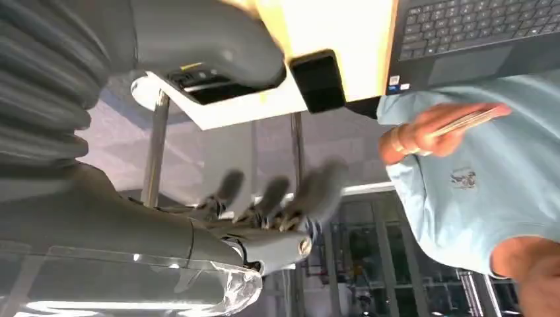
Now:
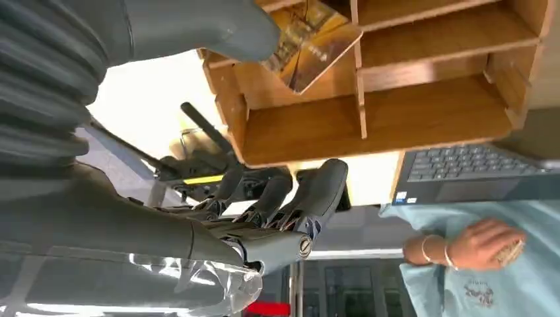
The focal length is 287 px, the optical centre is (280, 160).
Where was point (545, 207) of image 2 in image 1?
[533, 80]
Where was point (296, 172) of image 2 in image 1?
[290, 61]
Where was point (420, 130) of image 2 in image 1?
out of view
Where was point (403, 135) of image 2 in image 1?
out of view
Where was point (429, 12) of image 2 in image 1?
out of view
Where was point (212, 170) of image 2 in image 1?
hidden
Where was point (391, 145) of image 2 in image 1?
out of view
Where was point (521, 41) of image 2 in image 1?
out of view
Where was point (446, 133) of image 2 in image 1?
out of view
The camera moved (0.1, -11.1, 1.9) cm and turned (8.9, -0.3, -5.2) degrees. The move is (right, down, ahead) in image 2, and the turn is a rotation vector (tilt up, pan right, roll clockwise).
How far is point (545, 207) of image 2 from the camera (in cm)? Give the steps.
Match in image 1: (533, 80)
Lens distortion: small
With the camera's turn undone = (533, 80) rotated by (-8.9, 0.3, 5.2) degrees = (534, 149)
Parallax in y = 149 − 207 = -58 px
Pixels from centre = 149 − 160 = -11 px
Depth = (focal length × move down − pixels from centre × move ahead) ÷ parallax = (287 × (-11.1) − (-11) × 1.9) ÷ (-58) = (-3185.7 − (-20.9)) ÷ (-58) = -3164.8 ÷ (-58) = 54.6 cm
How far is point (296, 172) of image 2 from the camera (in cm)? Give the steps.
Match in image 1: (290, 61)
Lens distortion: small
With the camera's turn undone = (290, 61) rotated by (-8.9, 0.3, 5.2) degrees = (298, 110)
Parallax in y = 110 − 172 = -62 px
Pixels from centre = 110 − 160 = -50 px
Depth = (focal length × move down − pixels from centre × move ahead) ÷ parallax = (287 × (-11.1) − (-50) × 1.9) ÷ (-62) = (-3185.7 − (-95)) ÷ (-62) = -3090.7 ÷ (-62) = 49.8 cm
